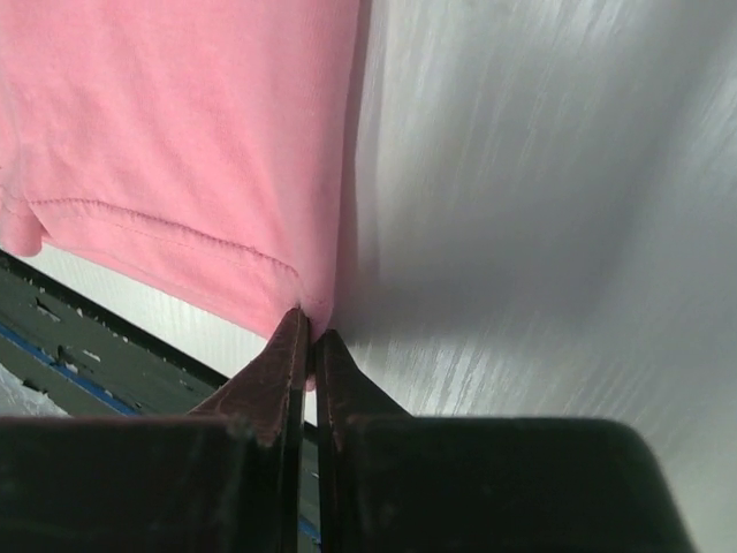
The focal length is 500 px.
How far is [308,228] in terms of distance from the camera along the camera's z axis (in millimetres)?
127

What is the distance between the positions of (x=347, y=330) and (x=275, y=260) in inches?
1.15

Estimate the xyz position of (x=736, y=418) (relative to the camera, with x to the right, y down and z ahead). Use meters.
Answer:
(0.075, 0.029, 0.108)

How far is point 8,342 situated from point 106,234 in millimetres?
182

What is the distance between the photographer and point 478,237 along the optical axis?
11.3cm

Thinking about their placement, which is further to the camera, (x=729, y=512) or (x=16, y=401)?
(x=16, y=401)

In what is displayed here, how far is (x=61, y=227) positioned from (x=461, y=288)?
14.8 centimetres

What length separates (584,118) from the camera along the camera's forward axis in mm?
91

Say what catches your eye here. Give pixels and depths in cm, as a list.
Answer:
- pink shirt (144,127): 13.7 cm

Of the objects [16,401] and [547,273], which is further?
[16,401]

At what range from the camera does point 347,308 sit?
14.2cm

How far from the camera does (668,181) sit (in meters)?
0.091

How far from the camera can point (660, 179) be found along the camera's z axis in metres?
0.091

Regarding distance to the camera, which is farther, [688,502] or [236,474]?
[688,502]

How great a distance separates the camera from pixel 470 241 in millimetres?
114

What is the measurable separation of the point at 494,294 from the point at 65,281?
0.195 meters

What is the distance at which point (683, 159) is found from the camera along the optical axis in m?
0.088

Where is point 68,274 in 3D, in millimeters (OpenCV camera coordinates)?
(-135, -1, 212)
